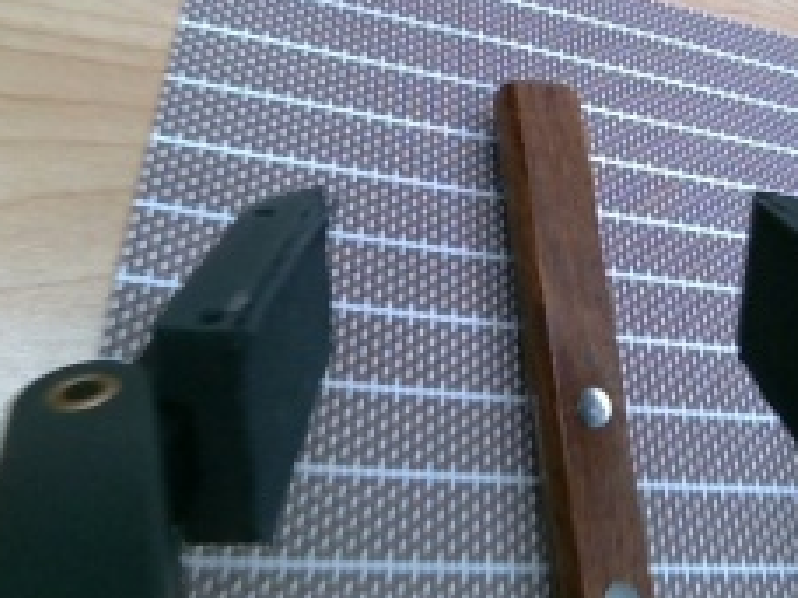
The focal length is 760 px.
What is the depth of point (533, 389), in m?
0.128
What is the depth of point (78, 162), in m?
0.122
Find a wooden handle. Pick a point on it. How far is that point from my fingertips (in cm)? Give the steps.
Where the fingertips would meet: at (537, 253), depth ≈ 11.4 cm
Wooden handle: at (572, 365), depth ≈ 12.1 cm
Ahead = object depth − fingertip depth = 12.1 − 11.4 = 0.7 cm
Right of the fingertips ≈ 0.6 cm
Down from the fingertips ≈ 1.8 cm
Distance = √(ahead² + right² + down²) = √(0.7² + 0.6² + 1.8²) = 2.0 cm
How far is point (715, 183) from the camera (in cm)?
16.7
